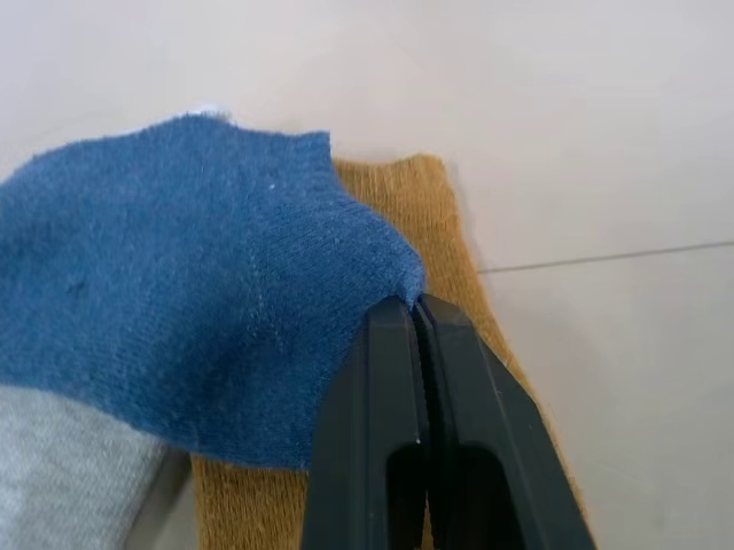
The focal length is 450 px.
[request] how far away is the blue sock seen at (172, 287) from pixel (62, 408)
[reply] about 35 millimeters
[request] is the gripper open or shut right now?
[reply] shut, pinching the blue fabric
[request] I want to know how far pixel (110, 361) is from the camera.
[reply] about 89 millimeters
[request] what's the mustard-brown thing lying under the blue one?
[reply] it's a piece of ribbed knit fabric that looks like part of a sock.
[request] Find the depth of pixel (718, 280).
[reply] about 107 millimeters
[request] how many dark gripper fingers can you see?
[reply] two fingers
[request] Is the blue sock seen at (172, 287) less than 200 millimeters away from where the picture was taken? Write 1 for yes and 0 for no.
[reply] 1
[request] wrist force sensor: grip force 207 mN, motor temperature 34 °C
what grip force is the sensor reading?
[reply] the grip force reads 207 mN.
